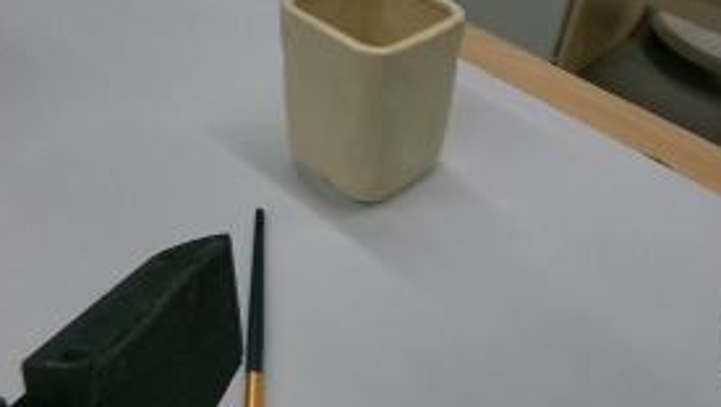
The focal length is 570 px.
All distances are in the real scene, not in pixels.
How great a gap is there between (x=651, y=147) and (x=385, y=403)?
0.33m

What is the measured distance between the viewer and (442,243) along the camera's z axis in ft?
1.08

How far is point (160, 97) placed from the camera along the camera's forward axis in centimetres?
42.3

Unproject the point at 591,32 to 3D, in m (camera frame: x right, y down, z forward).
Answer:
(0.678, -0.503, 1.606)

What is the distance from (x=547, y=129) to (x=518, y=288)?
161 mm

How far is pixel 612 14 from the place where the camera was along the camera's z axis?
1.65 meters

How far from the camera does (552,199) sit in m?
0.36

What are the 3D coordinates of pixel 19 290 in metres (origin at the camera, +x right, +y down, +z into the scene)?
(-0.165, 0.043, 0.299)

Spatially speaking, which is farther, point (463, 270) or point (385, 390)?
point (463, 270)

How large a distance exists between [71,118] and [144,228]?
0.397 ft

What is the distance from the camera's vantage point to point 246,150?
38.6cm

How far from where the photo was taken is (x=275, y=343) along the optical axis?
0.28m

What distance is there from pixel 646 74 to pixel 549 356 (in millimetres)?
1745

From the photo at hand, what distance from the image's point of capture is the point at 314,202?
351mm

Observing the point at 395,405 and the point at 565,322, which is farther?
the point at 565,322

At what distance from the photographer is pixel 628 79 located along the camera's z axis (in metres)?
1.70

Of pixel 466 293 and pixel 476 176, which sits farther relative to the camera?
pixel 476 176

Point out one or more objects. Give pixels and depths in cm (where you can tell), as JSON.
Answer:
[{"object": "cup", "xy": [372, 82], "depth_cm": 28.3}, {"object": "brush", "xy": [252, 369]}]
